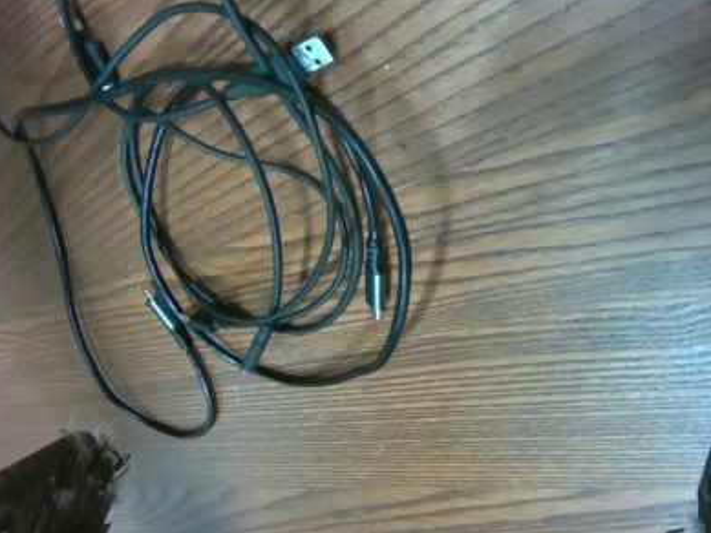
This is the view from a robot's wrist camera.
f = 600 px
If you measured straight from pixel (189, 176) to pixel (569, 362) with a ruler, what would you get?
(a) 5.7 cm
(b) 20.0 cm
(c) 13.2 cm
(d) 8.7 cm

(b) 20.0 cm

Check which of pixel (189, 176) and pixel (128, 360) is farther from the camera.
(a) pixel (189, 176)
(b) pixel (128, 360)

(b) pixel (128, 360)

Which is closer to the camera if you compare pixel (569, 362) and pixel (229, 490)?
(a) pixel (229, 490)
(b) pixel (569, 362)

(b) pixel (569, 362)

Estimate the true distance between pixel (368, 95) and pixel (128, 360).
(a) 26.9 cm
(b) 48.5 cm

(a) 26.9 cm

